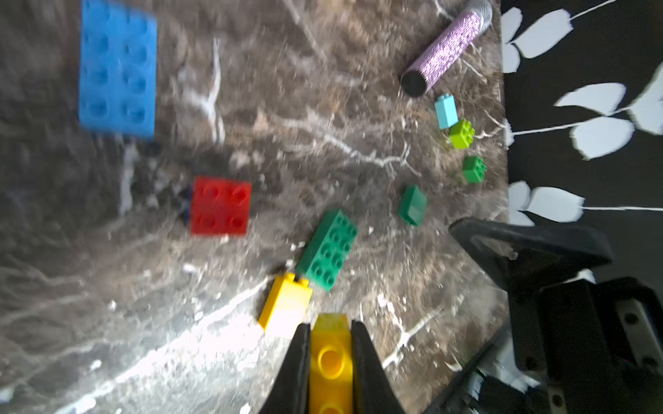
The gripper's maximum opening is 22 millimetres. Is the yellow lego brick seen at (288, 298) too wide to go between the fingers? (Y/N)
Y
Is the width of the green brick seen at (328, 250) greater than 20 millimetres? (Y/N)
Y
